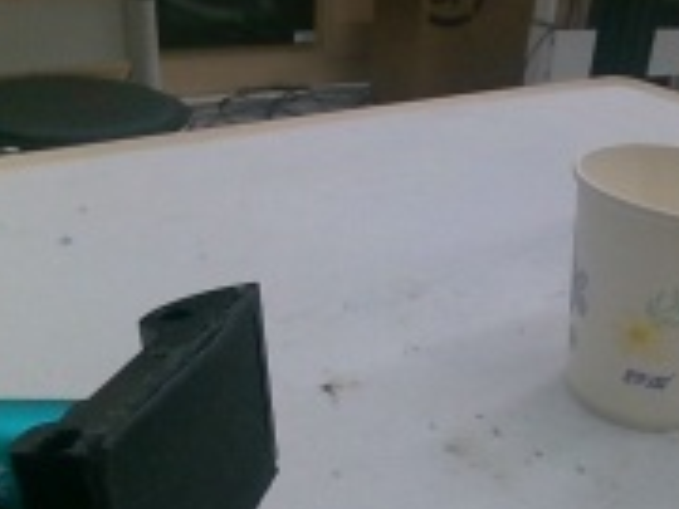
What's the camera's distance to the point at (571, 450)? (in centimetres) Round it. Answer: 25 cm.
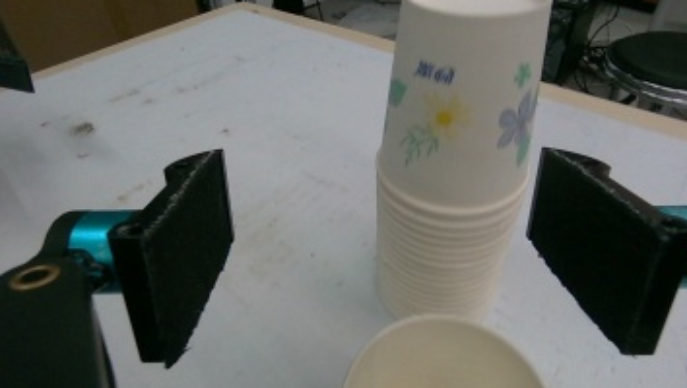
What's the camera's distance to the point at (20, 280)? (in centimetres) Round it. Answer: 6 cm.
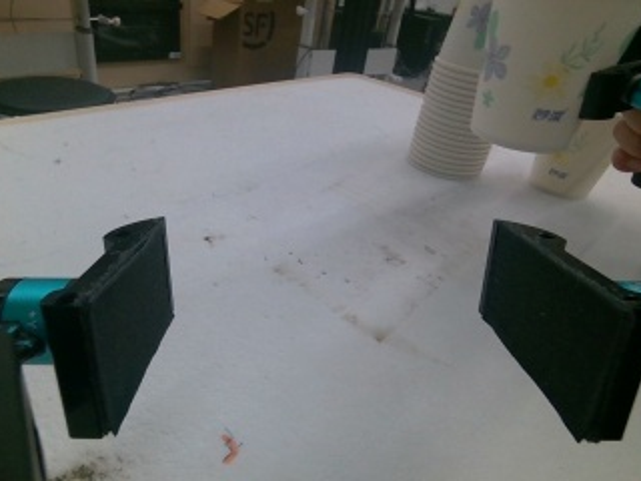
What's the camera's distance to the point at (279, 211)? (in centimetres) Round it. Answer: 31 cm.
